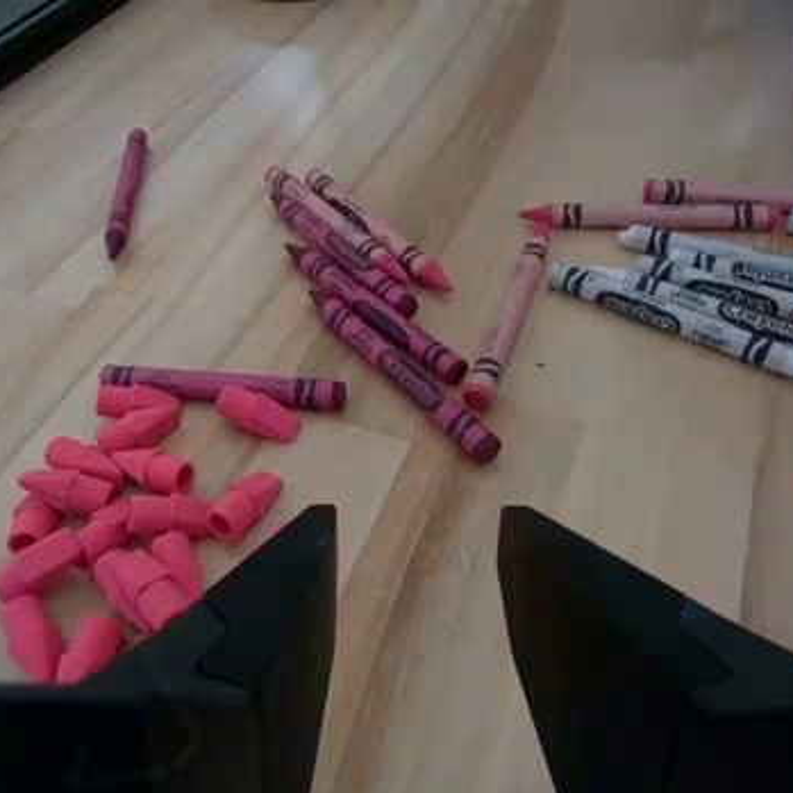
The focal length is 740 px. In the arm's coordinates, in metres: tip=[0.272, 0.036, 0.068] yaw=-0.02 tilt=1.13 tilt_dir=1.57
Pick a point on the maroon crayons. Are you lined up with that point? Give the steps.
Maroon crayons: pixel (376, 307)
Spot straight below the gripper: (420, 737)
Gap right in the image ≈ -0.006 m
Gap up in the image ≈ 0.135 m
Image right, in the arm's axes = (cos(yaw), sin(yaw)) = (cos(-0.02), sin(-0.02)) = (1.000, -0.020)
Image up, in the arm's axes = (-sin(yaw), cos(yaw)) = (0.020, 1.000)
Move = gap right * image right + gap up * image up = -0.006 * (1.000, -0.020) + 0.135 * (0.020, 1.000) = (-0.003, 0.135) m
New position = tip + move = (0.272, 0.036) + (-0.003, 0.135) = (0.269, 0.171) m
Distance to move = sqrt((-0.003)^2 + 0.135^2) = 0.135 m
Lined up (within 0.02 m)? 0.135 >= 0.02, so no
